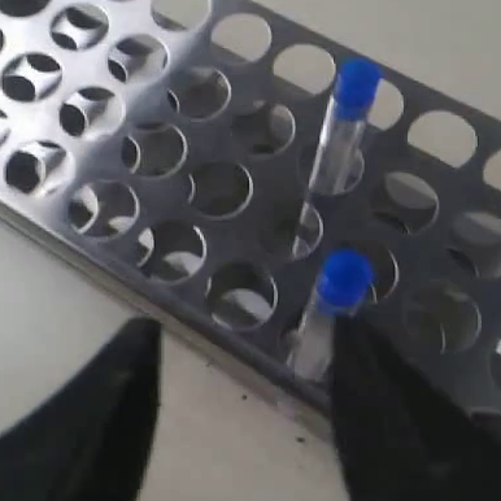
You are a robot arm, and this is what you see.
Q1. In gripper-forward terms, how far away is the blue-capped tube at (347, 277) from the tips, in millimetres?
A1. Projected onto the approach axis, the distance from the fingertips to the blue-capped tube at (347, 277) comes to 34 millimetres.

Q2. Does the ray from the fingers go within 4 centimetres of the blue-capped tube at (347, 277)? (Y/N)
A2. Y.

